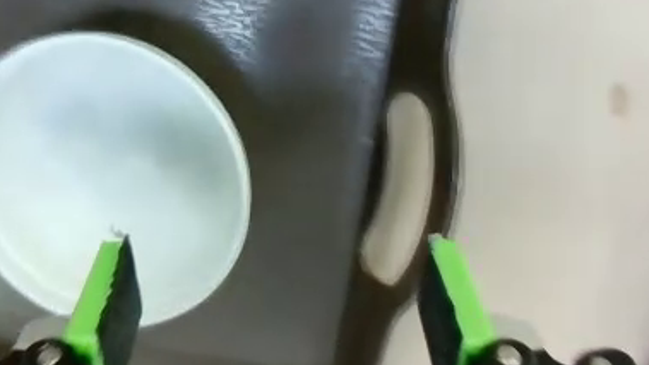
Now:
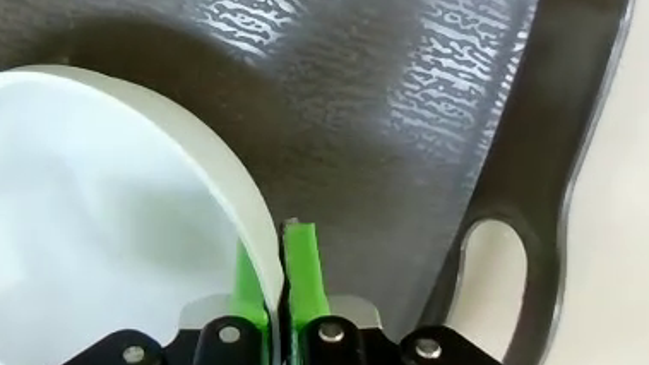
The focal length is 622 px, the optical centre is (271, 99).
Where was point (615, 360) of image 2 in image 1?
[545, 218]
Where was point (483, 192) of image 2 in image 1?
[393, 75]
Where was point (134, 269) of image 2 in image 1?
[140, 156]
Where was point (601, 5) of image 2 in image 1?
out of view
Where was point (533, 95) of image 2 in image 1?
out of view
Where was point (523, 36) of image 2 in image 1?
out of view
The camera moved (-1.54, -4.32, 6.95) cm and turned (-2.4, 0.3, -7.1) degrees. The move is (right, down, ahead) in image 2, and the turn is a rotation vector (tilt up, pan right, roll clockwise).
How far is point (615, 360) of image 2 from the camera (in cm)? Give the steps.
In image 1: (545, 218)
Lens distortion: too large to triangulate
Depth by eye: about 20.5 cm
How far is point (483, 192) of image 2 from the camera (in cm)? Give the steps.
In image 1: (393, 75)
Lens distortion: too large to triangulate
Depth by eye: about 18.4 cm
